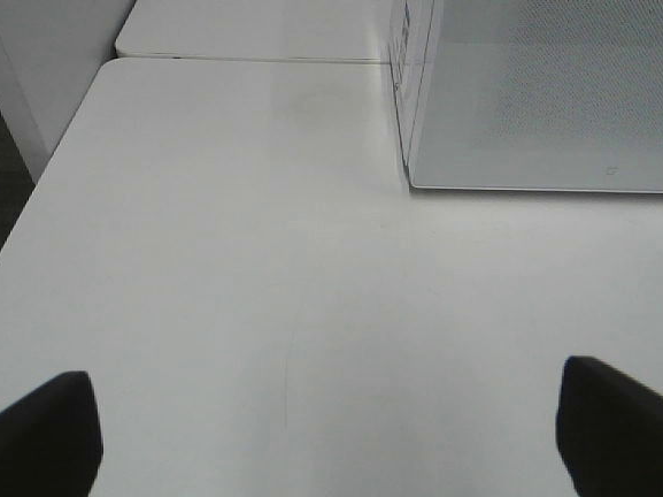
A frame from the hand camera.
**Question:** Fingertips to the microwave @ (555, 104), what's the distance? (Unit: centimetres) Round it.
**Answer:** Around 42 centimetres.

